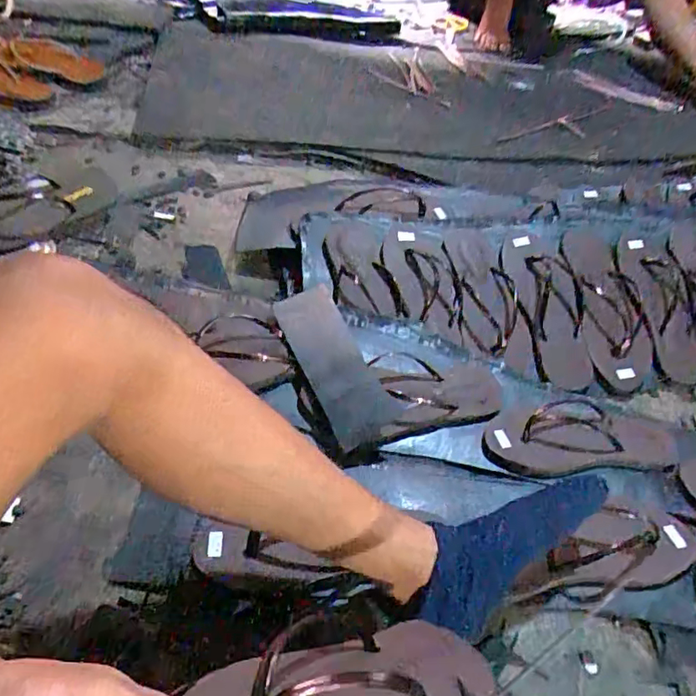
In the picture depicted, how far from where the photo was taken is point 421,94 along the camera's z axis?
123.3 cm

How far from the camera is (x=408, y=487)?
591 mm

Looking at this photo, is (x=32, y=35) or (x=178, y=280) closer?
(x=178, y=280)

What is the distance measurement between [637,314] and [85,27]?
108.2 cm

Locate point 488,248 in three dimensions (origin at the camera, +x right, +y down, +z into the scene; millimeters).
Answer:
(202, -143, 809)

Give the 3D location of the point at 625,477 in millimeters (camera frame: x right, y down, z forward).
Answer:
(309, 145, 622)

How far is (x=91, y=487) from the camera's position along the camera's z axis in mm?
523

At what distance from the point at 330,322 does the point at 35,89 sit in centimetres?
74.9

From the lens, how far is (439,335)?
0.728 meters

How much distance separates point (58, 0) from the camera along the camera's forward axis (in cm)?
110.4

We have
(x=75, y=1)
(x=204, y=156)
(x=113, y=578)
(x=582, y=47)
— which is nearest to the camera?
(x=113, y=578)

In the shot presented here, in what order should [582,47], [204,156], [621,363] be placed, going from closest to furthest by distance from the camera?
[621,363]
[204,156]
[582,47]

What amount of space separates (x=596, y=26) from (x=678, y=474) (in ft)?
5.035

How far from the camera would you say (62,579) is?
0.496m

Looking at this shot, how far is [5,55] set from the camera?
3.326 feet

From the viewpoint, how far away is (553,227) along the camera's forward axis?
84.9 cm

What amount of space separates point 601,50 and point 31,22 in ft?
4.944

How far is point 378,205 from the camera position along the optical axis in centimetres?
86.3

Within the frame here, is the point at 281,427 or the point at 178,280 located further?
the point at 178,280

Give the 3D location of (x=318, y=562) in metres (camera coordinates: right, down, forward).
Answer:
(-0.027, 0.199, 0.509)

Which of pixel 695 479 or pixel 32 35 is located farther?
pixel 32 35

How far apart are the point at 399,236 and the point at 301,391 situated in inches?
11.45

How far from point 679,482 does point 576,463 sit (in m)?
0.116
